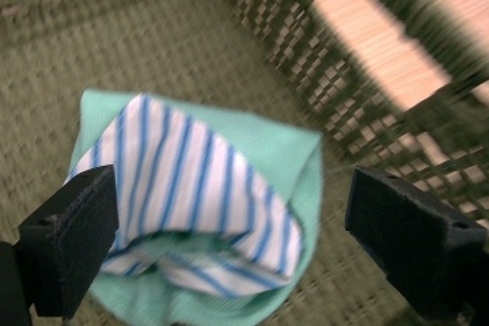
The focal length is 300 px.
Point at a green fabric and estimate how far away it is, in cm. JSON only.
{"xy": [147, 302], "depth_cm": 16.8}
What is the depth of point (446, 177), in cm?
15.0
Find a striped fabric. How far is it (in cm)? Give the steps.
Pixel: (193, 192)
Opposite edges: (93, 145), (263, 290)
Span in pixels = √((263 - 93)² + (290 - 145)²) = 223 px
Real span ≈ 12.4 cm
Depth = focal length × real span / span in pixels = 300 × 12.4 / 223 = 16.7 cm
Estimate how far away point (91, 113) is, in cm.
18.7
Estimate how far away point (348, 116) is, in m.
0.190
